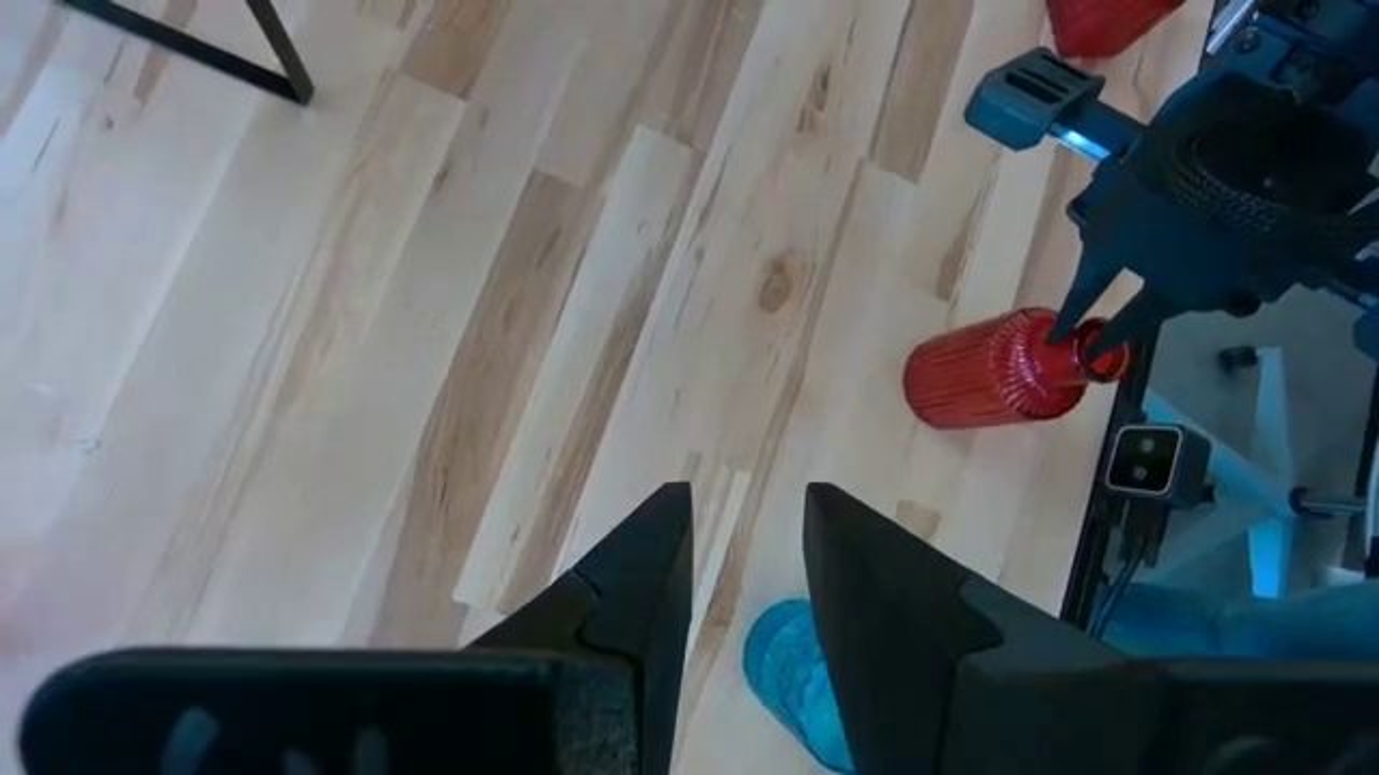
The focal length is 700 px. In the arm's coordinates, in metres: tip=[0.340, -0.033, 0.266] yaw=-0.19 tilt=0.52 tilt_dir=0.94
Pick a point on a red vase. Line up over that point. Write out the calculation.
Red vase: pixel (987, 375)
Going straight down, the gripper lands at: (591, 489)
Error right in the picture ≈ 0.189 m
Error up in the picture ≈ 0.057 m
Picture right, in the arm's axes = (cos(yaw), sin(yaw)) = (cos(-0.19), sin(-0.19)) = (0.982, -0.189)
Picture up, in the arm's axes = (-sin(yaw), cos(yaw)) = (0.189, 0.982)
Move = error right × picture right + error up × picture up = 0.189 × (0.982, -0.189) + 0.057 × (0.189, 0.982) = (0.196, 0.020) m
Goal = tip + move = (0.340, -0.033) + (0.196, 0.020) = (0.536, -0.013) m
Distance to move = √(0.196² + 0.020²) = 0.197 m
Lined up to begin with (within 0.02 m)? 0.197 ≥ 0.02, so no
